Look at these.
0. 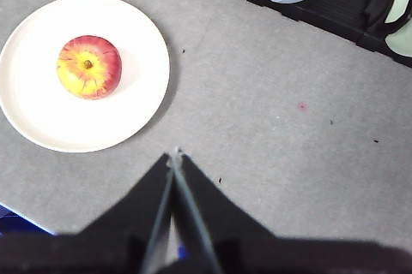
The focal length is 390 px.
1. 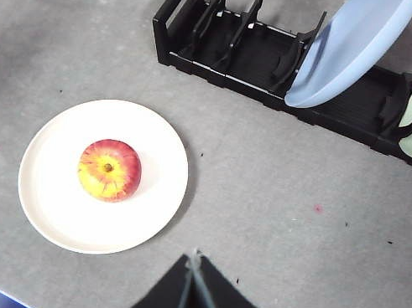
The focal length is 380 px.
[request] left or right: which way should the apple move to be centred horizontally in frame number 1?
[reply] right
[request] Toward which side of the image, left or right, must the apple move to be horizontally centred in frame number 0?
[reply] right
